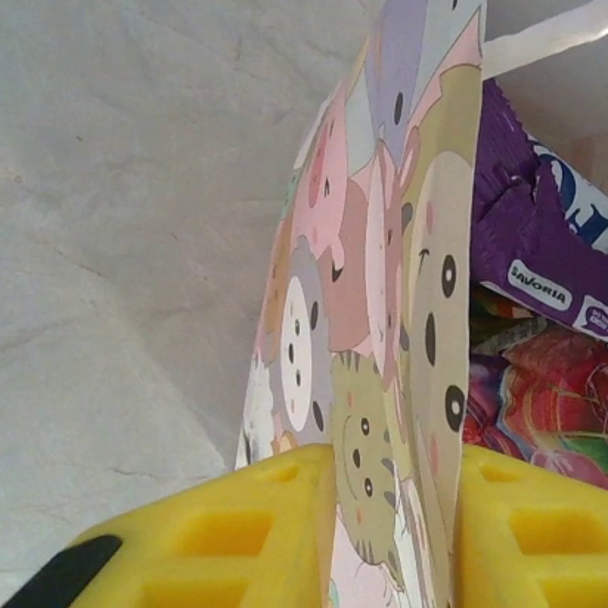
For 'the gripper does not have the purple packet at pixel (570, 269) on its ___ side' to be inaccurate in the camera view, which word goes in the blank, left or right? right
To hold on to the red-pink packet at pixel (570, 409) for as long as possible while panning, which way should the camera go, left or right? right
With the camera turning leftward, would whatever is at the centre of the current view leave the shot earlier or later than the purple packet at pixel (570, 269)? later
